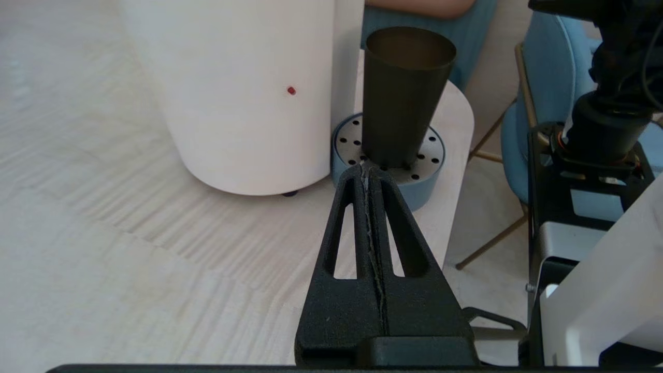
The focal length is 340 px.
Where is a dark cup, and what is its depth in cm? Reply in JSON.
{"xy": [411, 53], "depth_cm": 30.7}
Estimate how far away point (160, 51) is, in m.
0.251
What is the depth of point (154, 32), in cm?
24.0
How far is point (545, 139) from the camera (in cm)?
52.5
